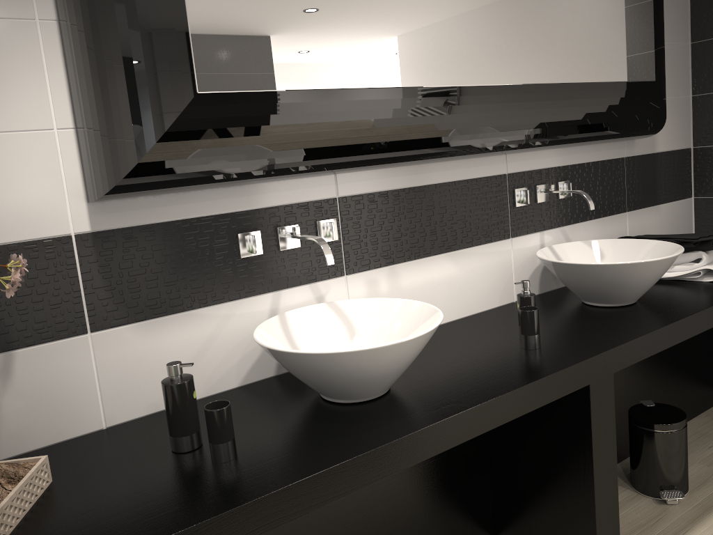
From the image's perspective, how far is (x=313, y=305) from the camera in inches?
81.4

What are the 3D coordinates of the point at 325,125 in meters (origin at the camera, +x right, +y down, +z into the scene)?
(-0.09, -0.36, 1.82)

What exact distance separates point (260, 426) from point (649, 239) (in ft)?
6.75

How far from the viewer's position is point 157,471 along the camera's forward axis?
1.47 meters

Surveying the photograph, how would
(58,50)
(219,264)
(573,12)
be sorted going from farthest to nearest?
(573,12), (219,264), (58,50)

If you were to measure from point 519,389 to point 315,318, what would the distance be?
0.68 metres

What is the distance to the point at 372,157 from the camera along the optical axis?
2.01 metres

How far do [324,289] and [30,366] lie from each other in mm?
921

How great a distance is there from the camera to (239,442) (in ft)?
5.18

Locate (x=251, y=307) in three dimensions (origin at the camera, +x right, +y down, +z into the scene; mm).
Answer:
(-339, 194, 1985)

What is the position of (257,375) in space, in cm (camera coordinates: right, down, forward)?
(-32, 42, 201)

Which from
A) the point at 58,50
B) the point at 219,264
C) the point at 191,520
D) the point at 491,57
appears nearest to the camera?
the point at 191,520

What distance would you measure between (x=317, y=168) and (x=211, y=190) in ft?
1.09

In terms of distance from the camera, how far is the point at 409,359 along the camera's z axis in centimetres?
169

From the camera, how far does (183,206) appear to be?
72.5 inches

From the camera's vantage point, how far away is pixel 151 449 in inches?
62.5

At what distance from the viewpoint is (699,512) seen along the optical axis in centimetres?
247

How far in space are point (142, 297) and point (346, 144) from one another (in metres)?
0.76

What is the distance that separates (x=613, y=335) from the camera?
6.95ft

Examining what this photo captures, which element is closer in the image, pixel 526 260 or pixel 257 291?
pixel 257 291

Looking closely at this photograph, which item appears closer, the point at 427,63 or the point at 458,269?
the point at 427,63

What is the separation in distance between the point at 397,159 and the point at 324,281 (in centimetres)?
49

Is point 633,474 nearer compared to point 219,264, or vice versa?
point 219,264
